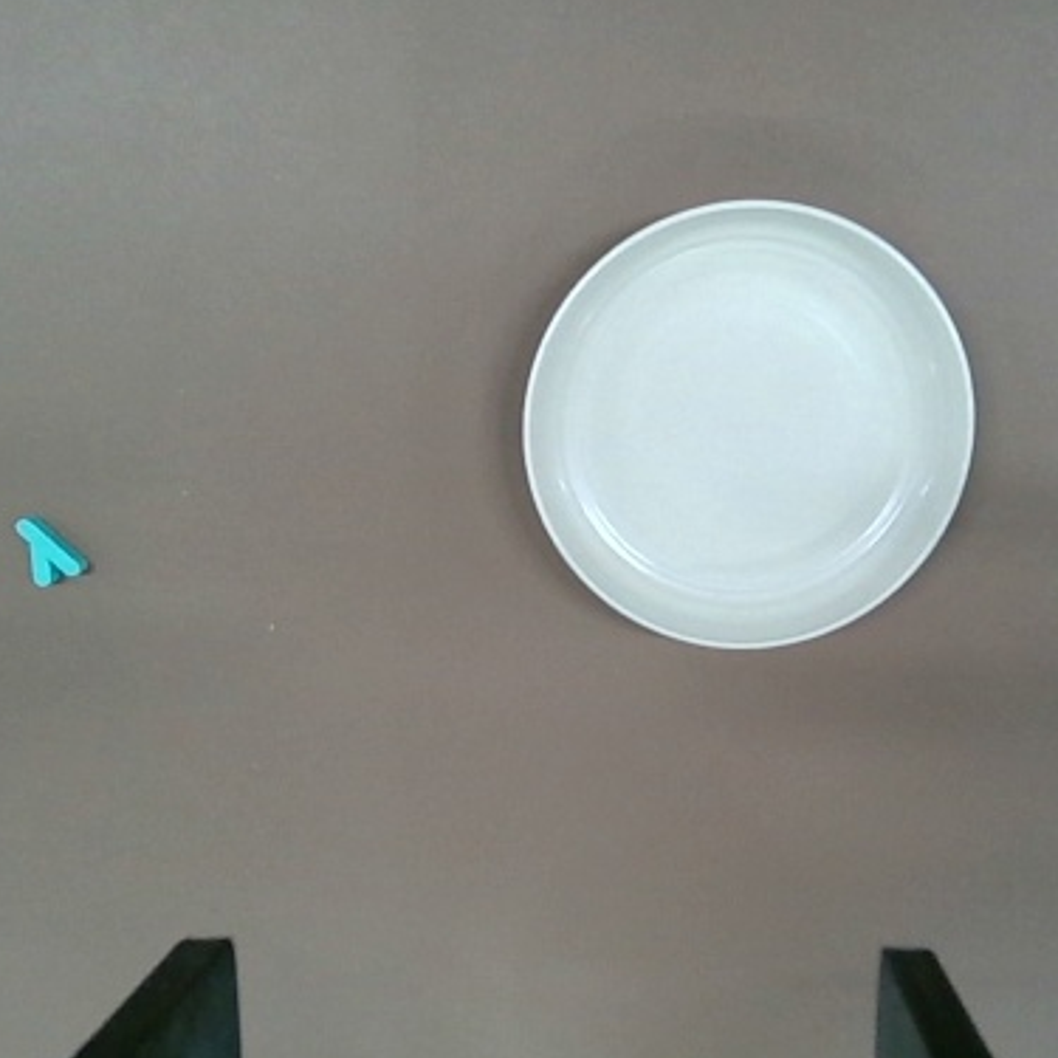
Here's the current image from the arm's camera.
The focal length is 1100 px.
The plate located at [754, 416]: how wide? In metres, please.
That'd be about 0.196 m.

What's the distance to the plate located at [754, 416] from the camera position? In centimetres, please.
Maybe 49.5 cm.

